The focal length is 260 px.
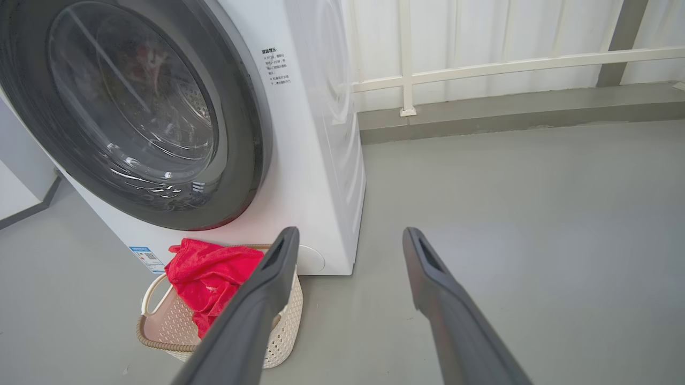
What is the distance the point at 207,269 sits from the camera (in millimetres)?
561

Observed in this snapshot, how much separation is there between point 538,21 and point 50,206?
269.0cm

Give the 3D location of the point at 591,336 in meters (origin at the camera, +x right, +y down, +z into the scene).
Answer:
(0.453, 0.224, 0.452)

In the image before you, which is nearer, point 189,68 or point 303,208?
point 189,68

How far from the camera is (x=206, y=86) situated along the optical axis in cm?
37.5

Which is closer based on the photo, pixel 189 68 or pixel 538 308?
pixel 189 68

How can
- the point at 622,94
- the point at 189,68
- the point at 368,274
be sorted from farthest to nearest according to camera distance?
the point at 622,94, the point at 368,274, the point at 189,68

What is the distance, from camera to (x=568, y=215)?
0.69 m

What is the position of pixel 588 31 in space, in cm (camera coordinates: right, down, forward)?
(104.0, -76.2, 103.5)

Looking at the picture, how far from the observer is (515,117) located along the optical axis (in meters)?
1.10

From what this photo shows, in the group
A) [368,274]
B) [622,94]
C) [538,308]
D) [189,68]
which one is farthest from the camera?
[622,94]

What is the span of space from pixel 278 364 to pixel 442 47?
1357 millimetres

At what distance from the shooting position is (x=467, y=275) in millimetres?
608

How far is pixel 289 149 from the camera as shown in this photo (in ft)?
1.45

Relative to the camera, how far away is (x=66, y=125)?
47.2cm

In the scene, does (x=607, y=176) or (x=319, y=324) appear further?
(x=607, y=176)

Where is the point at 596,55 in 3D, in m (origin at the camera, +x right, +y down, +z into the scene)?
(1.058, -0.654, 1.024)

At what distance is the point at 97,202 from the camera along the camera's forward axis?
1.980 feet

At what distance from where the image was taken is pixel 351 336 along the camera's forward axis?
0.54 metres

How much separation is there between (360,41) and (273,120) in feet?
3.34

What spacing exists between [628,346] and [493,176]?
592 mm

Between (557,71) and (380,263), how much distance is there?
1.28 meters

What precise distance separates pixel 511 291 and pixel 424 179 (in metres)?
0.50
